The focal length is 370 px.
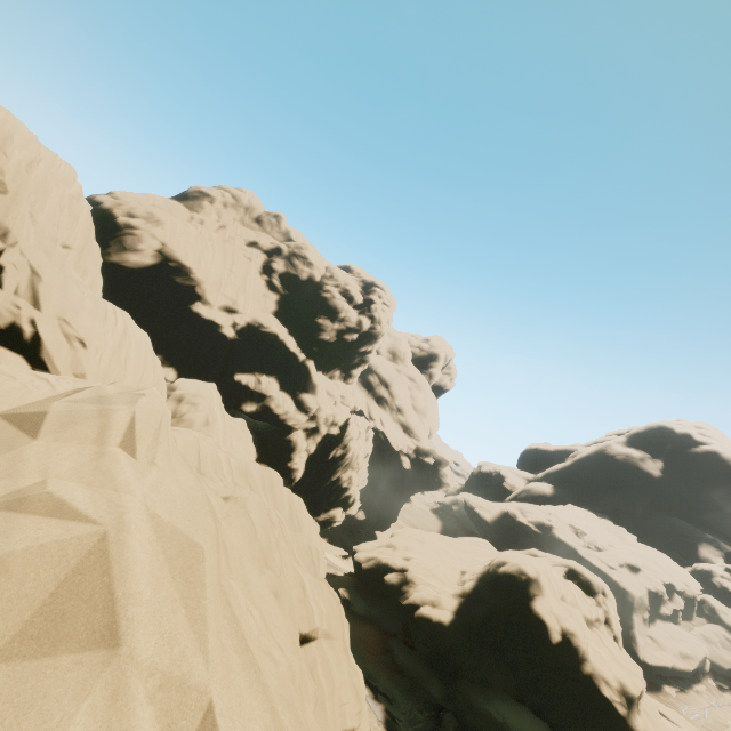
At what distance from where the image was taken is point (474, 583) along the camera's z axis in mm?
31531

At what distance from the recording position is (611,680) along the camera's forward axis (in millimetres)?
25531

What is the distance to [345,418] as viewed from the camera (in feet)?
153

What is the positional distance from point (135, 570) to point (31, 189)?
28.4 meters

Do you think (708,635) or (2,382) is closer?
(2,382)

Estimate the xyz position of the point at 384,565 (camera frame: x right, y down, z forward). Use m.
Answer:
(1.88, 20.02, 36.50)

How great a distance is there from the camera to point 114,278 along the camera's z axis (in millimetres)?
33781

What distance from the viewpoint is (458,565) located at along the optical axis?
36375 mm

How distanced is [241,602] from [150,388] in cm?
301

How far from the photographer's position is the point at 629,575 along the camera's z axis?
5575 centimetres

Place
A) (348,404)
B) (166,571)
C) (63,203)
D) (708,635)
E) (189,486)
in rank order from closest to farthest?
1. (166,571)
2. (189,486)
3. (63,203)
4. (348,404)
5. (708,635)

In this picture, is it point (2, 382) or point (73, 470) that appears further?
point (2, 382)

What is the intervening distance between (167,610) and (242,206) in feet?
183

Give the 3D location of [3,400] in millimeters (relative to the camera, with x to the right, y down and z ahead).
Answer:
(-3554, 343, 3594)

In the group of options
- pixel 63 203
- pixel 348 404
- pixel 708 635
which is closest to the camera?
pixel 63 203

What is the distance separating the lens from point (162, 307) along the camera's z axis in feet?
119

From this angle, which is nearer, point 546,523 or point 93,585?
point 93,585

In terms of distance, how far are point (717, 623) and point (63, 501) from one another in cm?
8454

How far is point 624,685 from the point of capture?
25594 mm

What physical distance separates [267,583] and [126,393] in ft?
21.2

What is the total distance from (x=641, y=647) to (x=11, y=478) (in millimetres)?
69075

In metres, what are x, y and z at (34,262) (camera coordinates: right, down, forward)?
(-14.04, -4.39, 15.52)

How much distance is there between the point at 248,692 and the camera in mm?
2443
